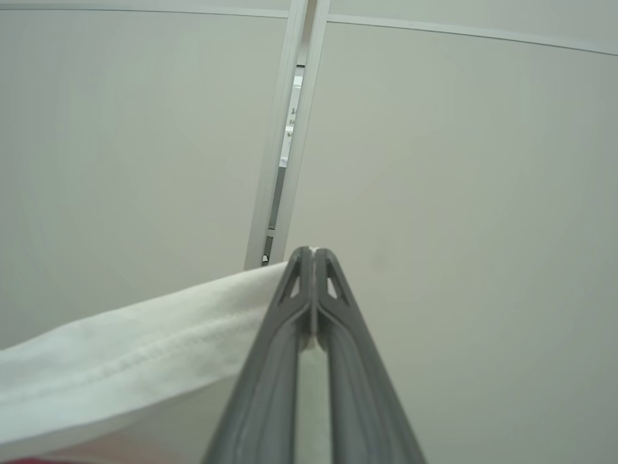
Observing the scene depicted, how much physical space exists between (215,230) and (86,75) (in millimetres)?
438

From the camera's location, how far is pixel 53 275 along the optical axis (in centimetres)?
63.5

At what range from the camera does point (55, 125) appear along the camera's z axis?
0.660 meters

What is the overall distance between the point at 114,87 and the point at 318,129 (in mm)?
440

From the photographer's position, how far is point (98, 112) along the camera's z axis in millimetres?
653

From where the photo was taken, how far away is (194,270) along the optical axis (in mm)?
637

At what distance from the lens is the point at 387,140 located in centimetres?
62.0

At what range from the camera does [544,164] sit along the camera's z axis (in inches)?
23.39

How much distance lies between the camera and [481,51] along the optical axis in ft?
1.981

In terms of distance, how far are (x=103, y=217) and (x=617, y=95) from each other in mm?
1042

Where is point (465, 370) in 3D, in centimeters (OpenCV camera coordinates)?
(30.2, 26.7, 61.5)

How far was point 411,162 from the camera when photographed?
617 millimetres

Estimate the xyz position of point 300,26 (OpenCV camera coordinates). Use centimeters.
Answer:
(-1.6, -40.8, 62.0)

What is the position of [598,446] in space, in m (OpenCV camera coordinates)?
(0.555, 0.410, 0.586)

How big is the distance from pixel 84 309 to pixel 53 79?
500 mm

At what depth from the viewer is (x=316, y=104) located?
0.629 metres

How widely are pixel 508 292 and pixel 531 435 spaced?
284mm

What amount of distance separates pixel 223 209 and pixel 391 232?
34.0cm
